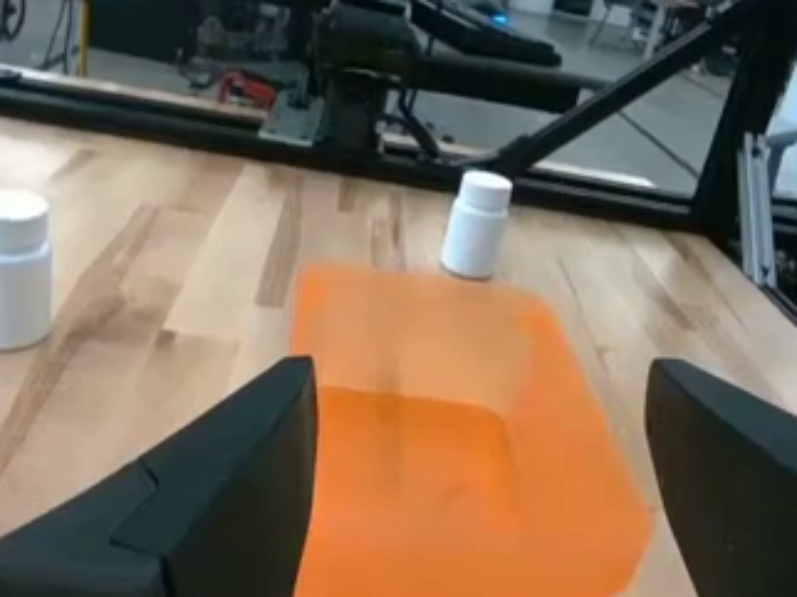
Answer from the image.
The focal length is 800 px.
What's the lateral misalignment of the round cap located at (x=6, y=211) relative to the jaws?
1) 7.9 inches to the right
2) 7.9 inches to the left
2)
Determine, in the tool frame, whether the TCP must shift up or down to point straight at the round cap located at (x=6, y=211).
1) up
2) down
2)
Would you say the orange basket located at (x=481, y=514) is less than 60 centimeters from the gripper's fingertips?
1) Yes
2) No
1)
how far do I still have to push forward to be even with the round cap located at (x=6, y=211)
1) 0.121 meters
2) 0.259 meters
2)
